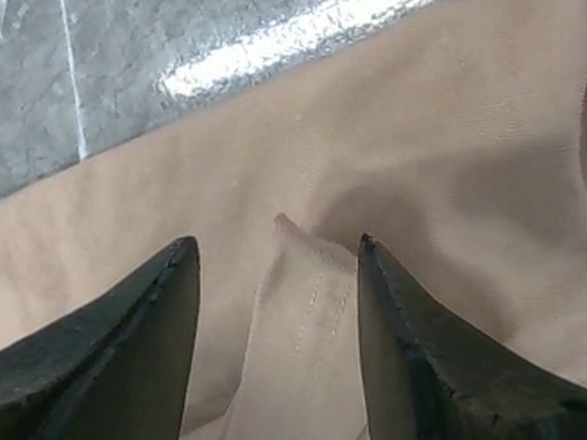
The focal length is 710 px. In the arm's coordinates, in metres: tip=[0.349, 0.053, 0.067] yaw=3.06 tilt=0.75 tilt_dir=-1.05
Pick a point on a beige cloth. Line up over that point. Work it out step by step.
Beige cloth: at (523, 136)
Where the gripper would land: (347, 204)
Error right in the picture ≈ 0.042 m
Error up in the picture ≈ 0.024 m
Picture right, in the arm's axes = (cos(yaw), sin(yaw)) = (cos(3.06), sin(3.06)) = (-0.997, 0.082)
Picture up, in the arm's axes = (-sin(yaw), cos(yaw)) = (-0.082, -0.997)
Move = error right · picture right + error up · picture up = 0.042 · (-0.997, 0.082) + 0.024 · (-0.082, -0.997) = (-0.044, -0.020) m
Target = tip + move = (0.349, 0.053) + (-0.044, -0.020) = (0.305, 0.033) m
Distance to move = √((-0.044)² + (-0.020)²) = 0.048 m
Lined up before the move (within 0.02 m)? 0.048 ≥ 0.02, so no
